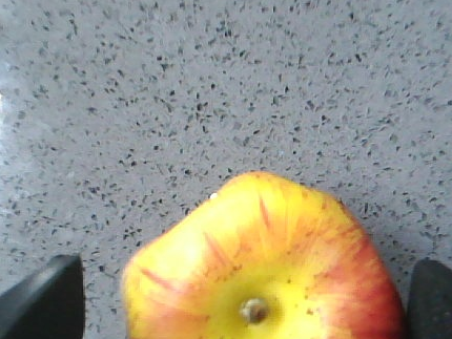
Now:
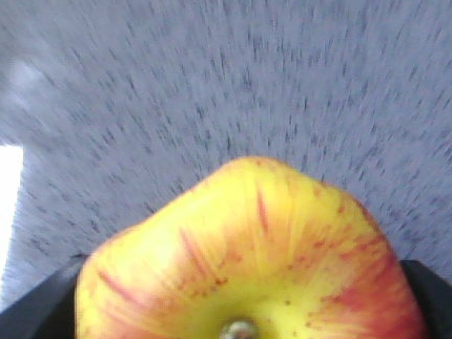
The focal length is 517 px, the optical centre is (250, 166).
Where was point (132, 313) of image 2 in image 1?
moved
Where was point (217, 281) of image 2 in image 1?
moved
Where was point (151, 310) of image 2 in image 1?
moved
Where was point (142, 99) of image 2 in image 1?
[81, 34]
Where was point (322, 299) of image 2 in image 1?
moved
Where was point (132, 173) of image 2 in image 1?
[65, 135]
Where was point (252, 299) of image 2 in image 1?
moved
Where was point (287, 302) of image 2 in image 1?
moved
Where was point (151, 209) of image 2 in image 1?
[89, 184]
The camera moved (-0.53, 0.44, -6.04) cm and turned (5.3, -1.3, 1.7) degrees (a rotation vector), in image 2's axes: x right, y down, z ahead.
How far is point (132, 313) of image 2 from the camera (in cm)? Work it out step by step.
Match in image 1: it moved, so can't triangulate
Depth by eye ~ 8.5 cm
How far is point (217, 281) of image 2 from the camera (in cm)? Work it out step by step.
Match in image 1: it moved, so can't triangulate
Depth by eye ~ 8.6 cm
